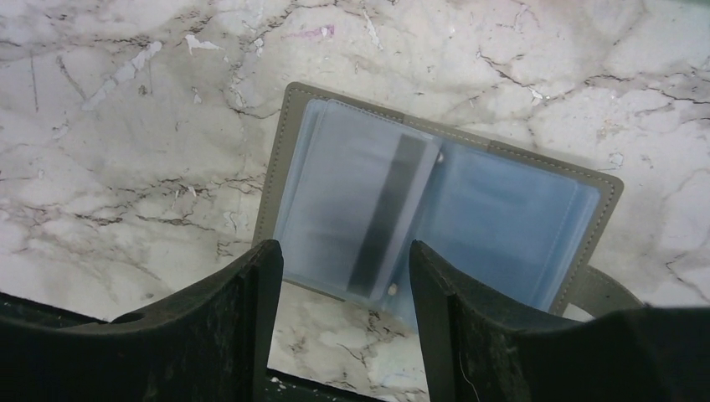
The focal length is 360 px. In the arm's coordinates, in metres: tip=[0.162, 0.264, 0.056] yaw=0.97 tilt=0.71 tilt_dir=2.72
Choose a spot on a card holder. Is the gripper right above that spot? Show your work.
Card holder: at (383, 179)
Going straight down, the gripper lands at: (359, 226)
Offset right in the picture ~ 0.012 m
Offset up in the picture ~ 0.024 m
Picture right, in the arm's axes = (cos(yaw), sin(yaw)) = (cos(0.97), sin(0.97)) = (0.565, 0.825)
Picture up, in the arm's axes = (-sin(yaw), cos(yaw)) = (-0.825, 0.565)
Move = offset right * picture right + offset up * picture up = 0.012 * (0.565, 0.825) + 0.024 * (-0.825, 0.565) = (-0.013, 0.023) m
Target = tip + move = (0.162, 0.264) + (-0.013, 0.023) = (0.149, 0.287) m
Distance to move = sqrt((-0.013)**2 + 0.023**2) = 0.026 m
Lined up (within 0.02 m)? 0.026 >= 0.02, so no
